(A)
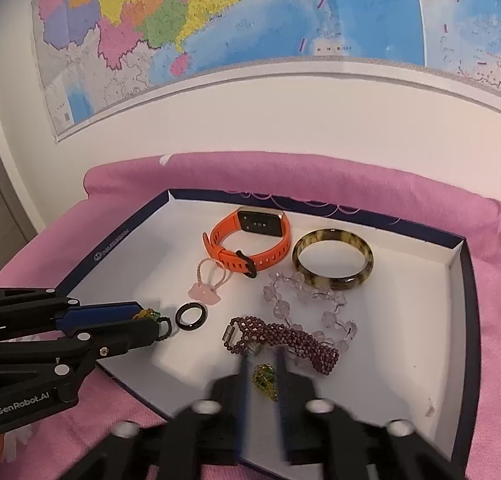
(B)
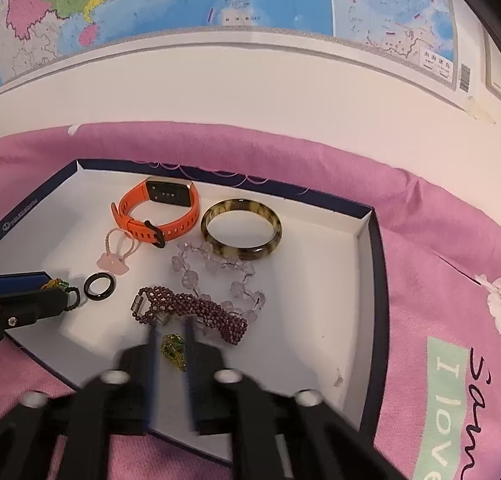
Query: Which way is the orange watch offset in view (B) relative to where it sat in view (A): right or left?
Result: Left.
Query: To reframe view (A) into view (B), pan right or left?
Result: Right.
